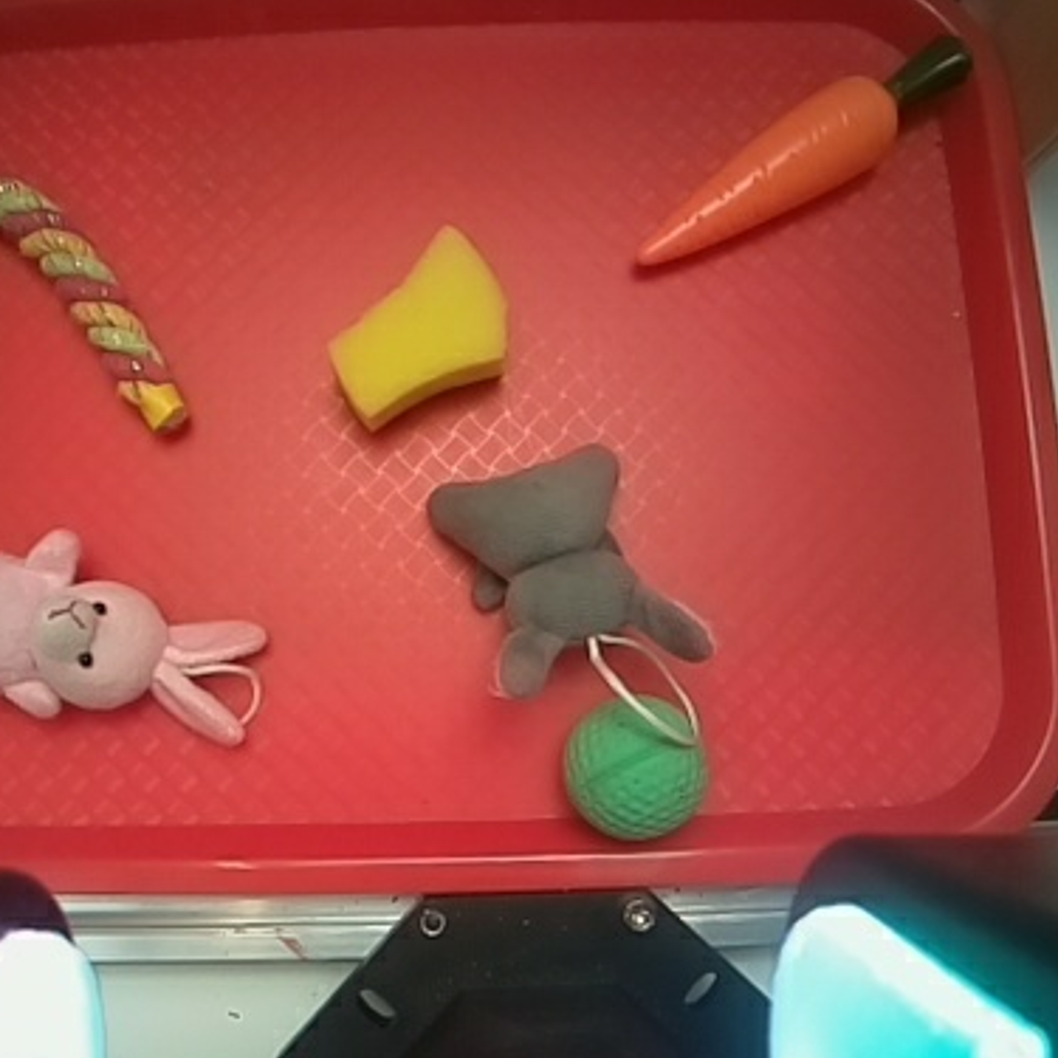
Input: More than 0.06 meters wide: is that true of the carrot at pixel column 785, row 167? True or false?
Output: False.
Input: what depth is the carrot at pixel column 785, row 167 at
In metres, please.
Output: Estimated at 0.300 meters.
